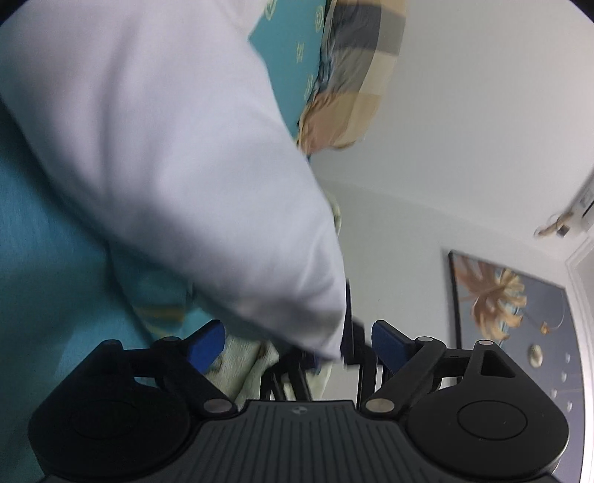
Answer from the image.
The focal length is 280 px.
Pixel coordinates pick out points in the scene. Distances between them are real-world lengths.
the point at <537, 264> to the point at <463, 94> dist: 1.165 m
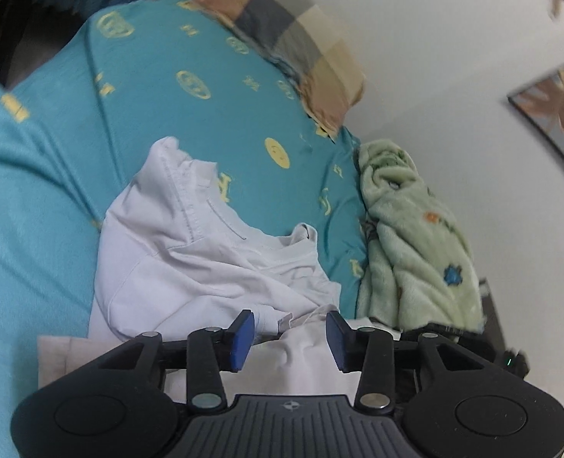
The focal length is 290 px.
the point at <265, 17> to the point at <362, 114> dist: 0.784 m
